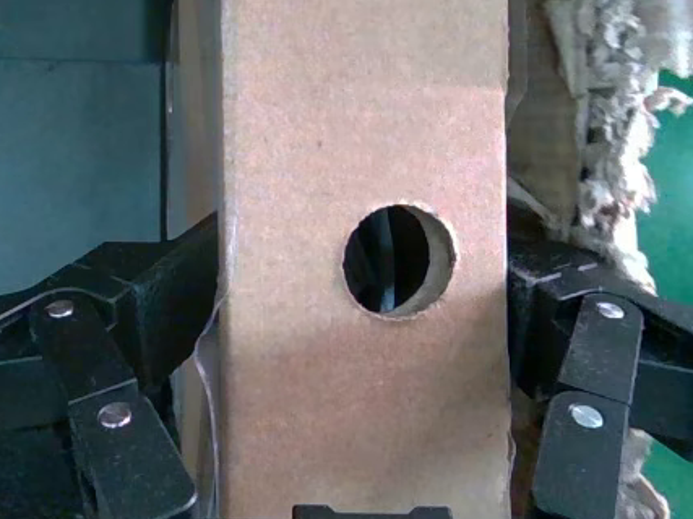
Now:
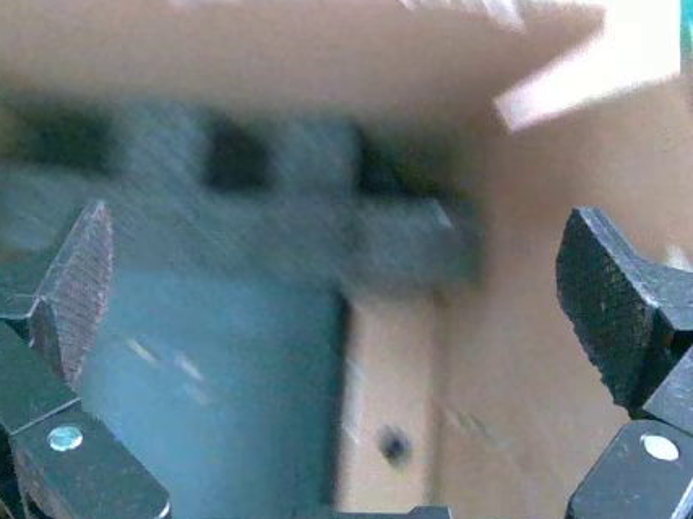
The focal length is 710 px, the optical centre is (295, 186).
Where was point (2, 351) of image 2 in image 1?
on the gripper
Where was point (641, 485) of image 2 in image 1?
on the gripper
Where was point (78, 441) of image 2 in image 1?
on the gripper
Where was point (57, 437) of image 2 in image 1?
on the gripper
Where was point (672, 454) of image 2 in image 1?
on the gripper
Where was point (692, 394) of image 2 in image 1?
on the gripper
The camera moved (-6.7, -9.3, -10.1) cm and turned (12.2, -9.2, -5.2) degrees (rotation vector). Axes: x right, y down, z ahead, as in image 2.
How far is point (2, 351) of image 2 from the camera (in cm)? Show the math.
Same point in image 1: it moves with the camera, so can't triangulate
Depth ≈ 9.7 cm
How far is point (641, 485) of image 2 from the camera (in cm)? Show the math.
Same point in image 1: it moves with the camera, so can't triangulate
Depth ≈ 7.6 cm
